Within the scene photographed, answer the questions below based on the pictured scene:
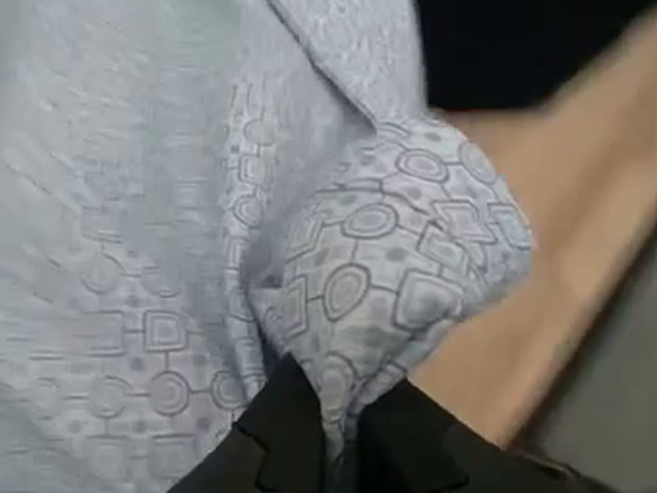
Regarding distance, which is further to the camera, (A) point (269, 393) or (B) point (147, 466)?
(B) point (147, 466)

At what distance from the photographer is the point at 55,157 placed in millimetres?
218

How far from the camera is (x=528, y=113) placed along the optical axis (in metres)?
0.39

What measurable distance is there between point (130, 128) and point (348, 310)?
0.16 meters

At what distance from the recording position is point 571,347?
15.28 inches

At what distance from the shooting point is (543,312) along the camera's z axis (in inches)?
15.22

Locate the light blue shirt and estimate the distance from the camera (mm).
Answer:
[379,329], 91 mm

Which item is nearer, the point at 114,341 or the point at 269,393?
the point at 269,393

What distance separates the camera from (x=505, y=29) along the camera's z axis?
1.223ft

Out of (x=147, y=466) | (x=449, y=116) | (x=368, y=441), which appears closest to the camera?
(x=368, y=441)

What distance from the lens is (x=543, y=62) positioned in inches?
15.16

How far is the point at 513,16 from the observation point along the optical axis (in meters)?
0.38

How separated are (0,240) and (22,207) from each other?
1.4 cm

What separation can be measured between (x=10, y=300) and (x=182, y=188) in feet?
0.24

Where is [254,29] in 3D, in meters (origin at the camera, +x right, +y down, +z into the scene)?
(-0.029, -0.083, 0.241)

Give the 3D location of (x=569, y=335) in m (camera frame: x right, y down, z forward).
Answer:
(0.141, 0.053, 0.386)

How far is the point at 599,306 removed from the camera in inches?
15.56

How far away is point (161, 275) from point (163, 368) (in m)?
0.03
